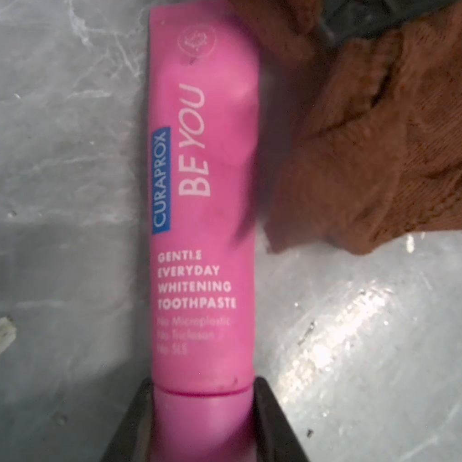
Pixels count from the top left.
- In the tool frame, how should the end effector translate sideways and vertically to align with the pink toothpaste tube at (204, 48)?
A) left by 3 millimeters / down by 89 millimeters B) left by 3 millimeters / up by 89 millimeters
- B) left by 3 millimeters / up by 89 millimeters
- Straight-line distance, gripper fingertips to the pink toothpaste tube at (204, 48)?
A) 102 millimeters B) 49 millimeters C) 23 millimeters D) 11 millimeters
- A) 102 millimeters
